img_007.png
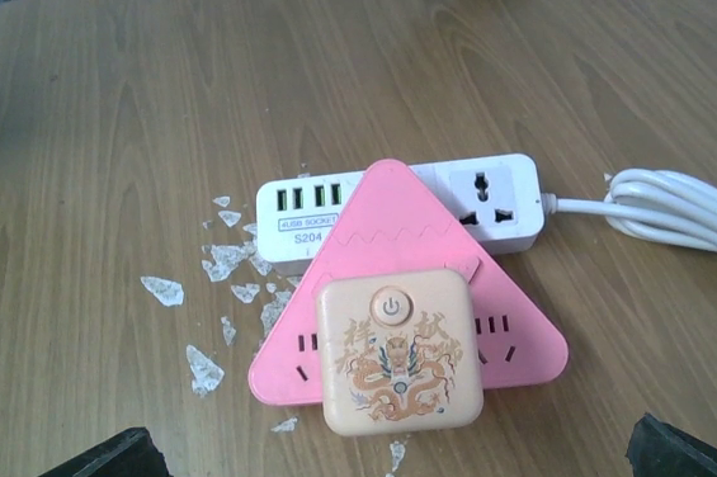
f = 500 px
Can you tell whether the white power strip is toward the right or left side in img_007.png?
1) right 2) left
1
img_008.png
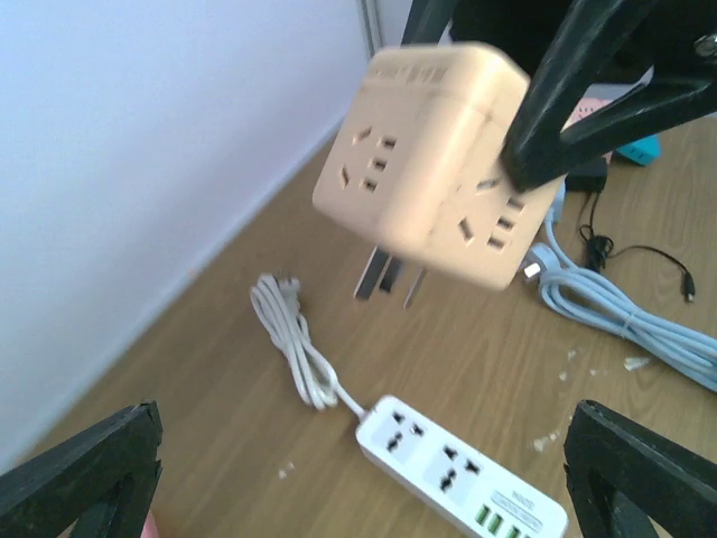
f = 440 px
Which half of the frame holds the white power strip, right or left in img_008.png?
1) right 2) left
1
